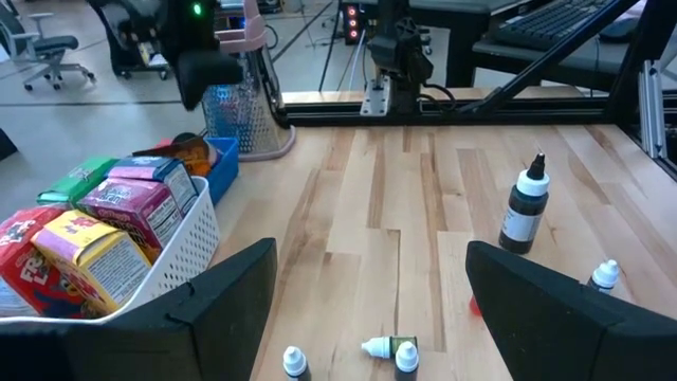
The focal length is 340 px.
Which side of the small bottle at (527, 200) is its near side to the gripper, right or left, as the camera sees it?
left
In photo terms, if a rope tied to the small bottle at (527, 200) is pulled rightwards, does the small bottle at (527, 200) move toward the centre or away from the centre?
away from the centre
